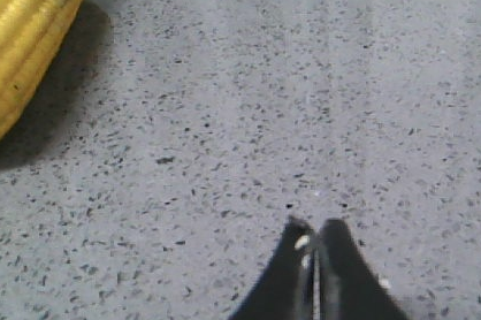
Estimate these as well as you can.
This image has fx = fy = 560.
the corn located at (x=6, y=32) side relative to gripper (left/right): Left
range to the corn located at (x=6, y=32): 20.1 cm
